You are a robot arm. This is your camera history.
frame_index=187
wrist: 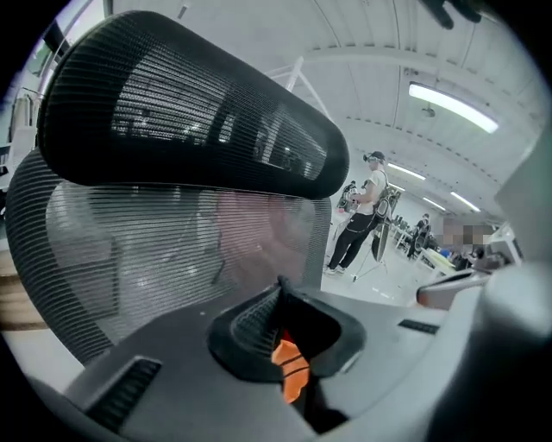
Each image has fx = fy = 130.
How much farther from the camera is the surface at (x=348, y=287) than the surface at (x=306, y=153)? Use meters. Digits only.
1.288
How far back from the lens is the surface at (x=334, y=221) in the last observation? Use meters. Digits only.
1.277
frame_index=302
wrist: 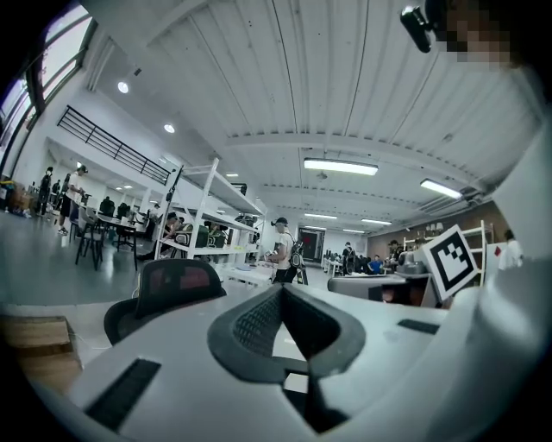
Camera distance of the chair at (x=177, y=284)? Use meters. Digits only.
0.375
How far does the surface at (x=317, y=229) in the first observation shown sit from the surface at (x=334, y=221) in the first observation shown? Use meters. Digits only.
1.058
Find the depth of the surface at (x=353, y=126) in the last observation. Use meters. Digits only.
1.436
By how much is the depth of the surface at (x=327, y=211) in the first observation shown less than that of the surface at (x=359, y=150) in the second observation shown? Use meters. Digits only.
1.269
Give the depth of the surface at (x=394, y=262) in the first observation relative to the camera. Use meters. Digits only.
2.682
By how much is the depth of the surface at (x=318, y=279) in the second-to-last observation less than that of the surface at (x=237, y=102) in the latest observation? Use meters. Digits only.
1.023
